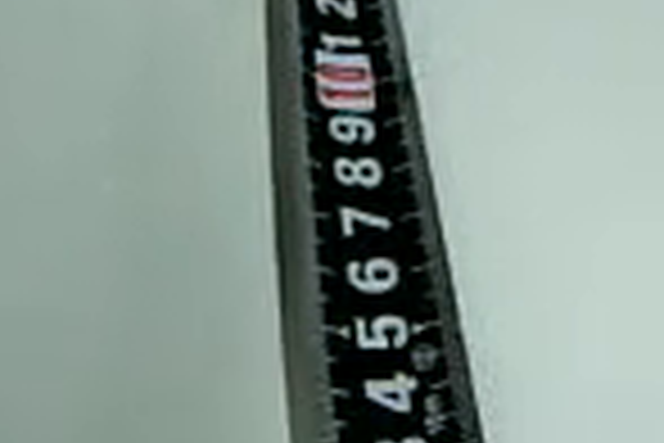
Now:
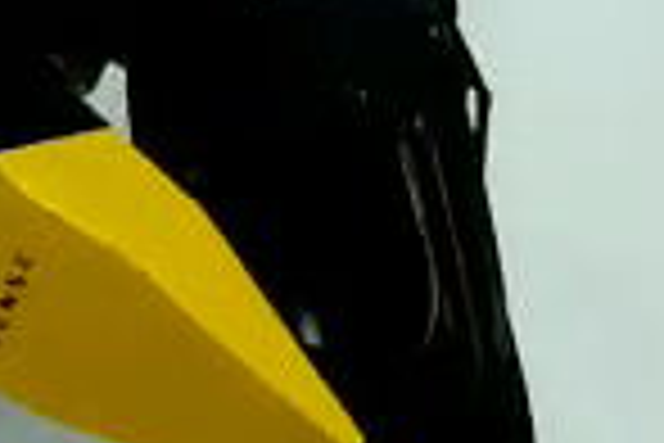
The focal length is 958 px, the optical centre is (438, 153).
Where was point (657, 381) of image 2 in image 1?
out of view
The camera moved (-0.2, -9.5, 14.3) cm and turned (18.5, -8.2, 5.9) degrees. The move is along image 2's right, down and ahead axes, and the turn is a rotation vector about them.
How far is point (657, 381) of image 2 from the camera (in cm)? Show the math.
Match in image 1: out of view, so can't triangulate
Depth ≈ 16.7 cm
